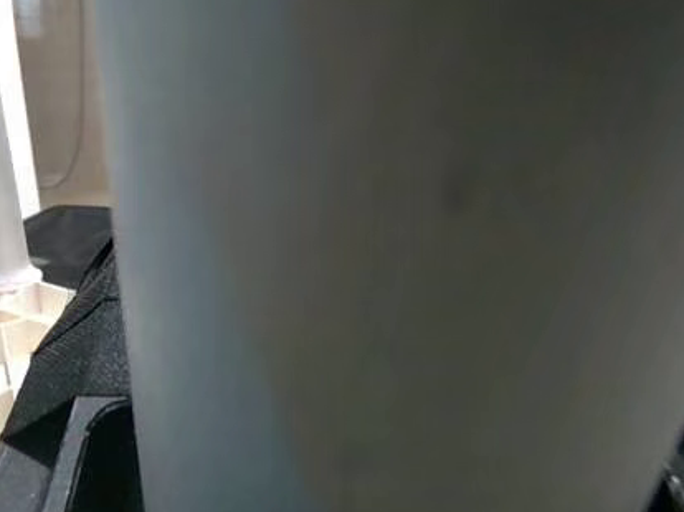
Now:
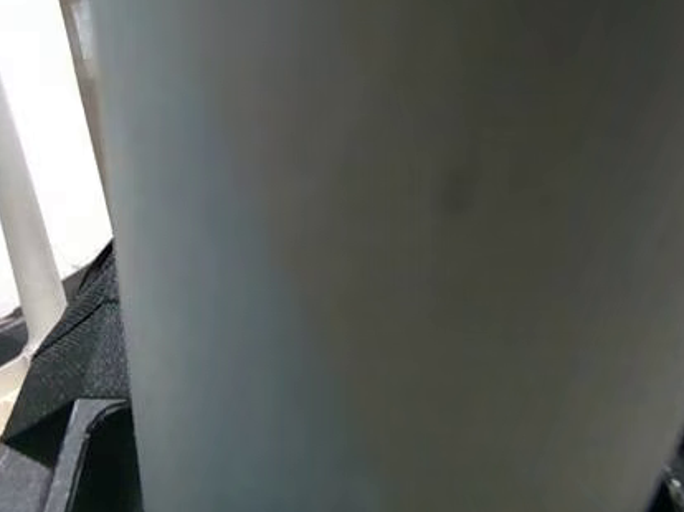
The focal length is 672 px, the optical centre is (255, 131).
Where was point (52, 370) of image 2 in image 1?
on the gripper
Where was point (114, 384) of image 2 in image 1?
on the gripper
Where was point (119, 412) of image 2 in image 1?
on the gripper
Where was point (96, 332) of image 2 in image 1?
on the gripper
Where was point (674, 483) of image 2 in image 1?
on the gripper
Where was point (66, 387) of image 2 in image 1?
on the gripper
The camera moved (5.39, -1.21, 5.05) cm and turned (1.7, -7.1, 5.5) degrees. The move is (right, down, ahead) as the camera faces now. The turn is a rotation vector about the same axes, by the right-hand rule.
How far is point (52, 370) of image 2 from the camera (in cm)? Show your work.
In image 1: it moves with the camera, so can't triangulate
Estimated depth ≈ 7.1 cm
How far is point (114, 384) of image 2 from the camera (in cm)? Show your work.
In image 1: it moves with the camera, so can't triangulate
Estimated depth ≈ 6.8 cm
